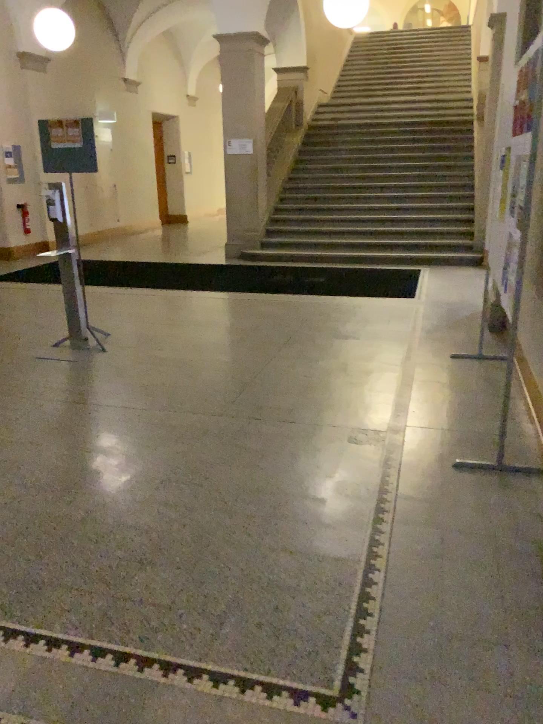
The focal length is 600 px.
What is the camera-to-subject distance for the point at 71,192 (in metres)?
4.82

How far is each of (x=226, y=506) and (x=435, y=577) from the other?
947 mm

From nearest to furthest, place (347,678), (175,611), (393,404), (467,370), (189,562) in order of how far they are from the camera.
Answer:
1. (347,678)
2. (175,611)
3. (189,562)
4. (393,404)
5. (467,370)

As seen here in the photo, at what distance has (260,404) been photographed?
149 inches

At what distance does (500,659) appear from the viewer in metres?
1.81

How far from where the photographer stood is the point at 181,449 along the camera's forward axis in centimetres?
321

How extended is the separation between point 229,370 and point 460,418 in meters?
1.70

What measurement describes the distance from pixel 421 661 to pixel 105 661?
0.96 metres

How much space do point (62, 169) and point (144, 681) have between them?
4.09m

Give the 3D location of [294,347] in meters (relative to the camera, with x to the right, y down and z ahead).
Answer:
(0.19, -0.05, 4.87)

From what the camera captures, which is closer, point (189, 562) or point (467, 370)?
point (189, 562)

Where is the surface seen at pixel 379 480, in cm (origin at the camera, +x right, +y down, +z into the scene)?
(52, 60, 285)

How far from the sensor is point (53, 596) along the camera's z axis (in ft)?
6.94

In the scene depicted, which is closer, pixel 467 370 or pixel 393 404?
pixel 393 404

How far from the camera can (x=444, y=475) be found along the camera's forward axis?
9.43 feet

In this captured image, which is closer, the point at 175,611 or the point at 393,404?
the point at 175,611

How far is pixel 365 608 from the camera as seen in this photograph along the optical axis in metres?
2.03

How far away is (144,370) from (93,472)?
5.02 feet

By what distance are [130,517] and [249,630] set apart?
862mm

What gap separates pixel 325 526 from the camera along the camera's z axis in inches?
98.6

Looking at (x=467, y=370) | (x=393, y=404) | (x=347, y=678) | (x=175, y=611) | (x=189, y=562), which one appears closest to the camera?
(x=347, y=678)

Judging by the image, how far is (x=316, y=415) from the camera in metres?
3.59

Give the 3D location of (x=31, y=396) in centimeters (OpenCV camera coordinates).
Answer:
(-159, 28, 398)
